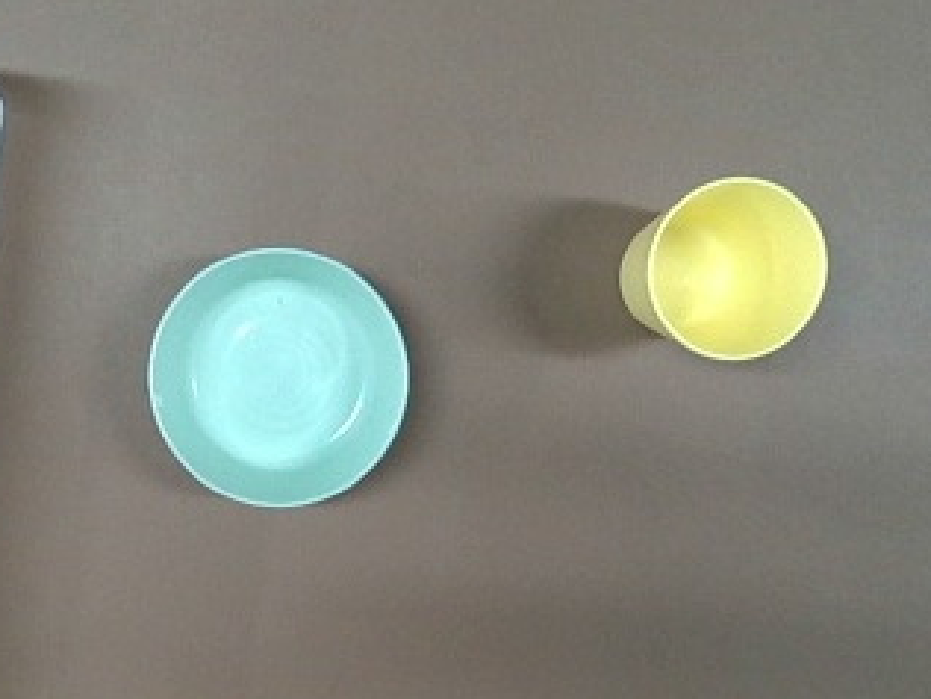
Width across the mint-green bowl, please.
approx. 4.7 inches

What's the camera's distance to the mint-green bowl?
approx. 22.4 inches

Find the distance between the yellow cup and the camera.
approx. 21.8 inches

